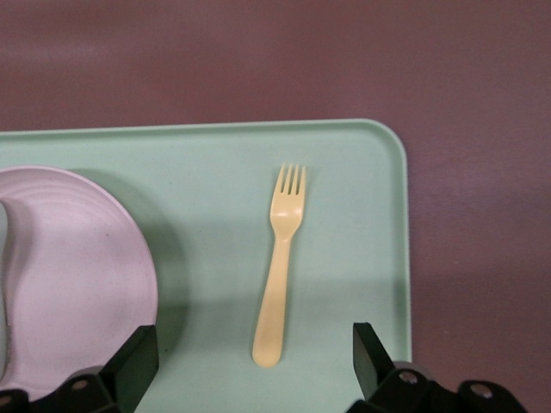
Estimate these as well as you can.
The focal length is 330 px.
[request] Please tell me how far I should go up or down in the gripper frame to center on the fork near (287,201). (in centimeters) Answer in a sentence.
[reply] The up/down offset of the fork from the tool axis, in the gripper frame, is 5 cm up.
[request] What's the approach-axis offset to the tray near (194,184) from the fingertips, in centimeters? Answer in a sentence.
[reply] Ignoring sideways offset, the tray near (194,184) is ahead of the fingertips along the approach axis by 11 cm.
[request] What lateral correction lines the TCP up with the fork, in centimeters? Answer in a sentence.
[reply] The arm's lateral step to align the jaws with the fork is 2 cm right.
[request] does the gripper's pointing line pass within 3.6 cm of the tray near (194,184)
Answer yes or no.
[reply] No.
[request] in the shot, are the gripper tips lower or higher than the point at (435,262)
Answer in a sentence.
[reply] The gripper tips are lower in the shot.
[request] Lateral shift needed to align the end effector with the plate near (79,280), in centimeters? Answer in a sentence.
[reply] Measured sideways from the fingers, the position of the plate near (79,280) is 14 cm left.
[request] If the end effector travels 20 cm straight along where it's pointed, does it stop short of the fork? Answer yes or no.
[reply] No.
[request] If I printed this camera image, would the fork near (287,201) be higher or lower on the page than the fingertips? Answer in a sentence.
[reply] In the camera image, the fork near (287,201) appears higher than the fingertips.
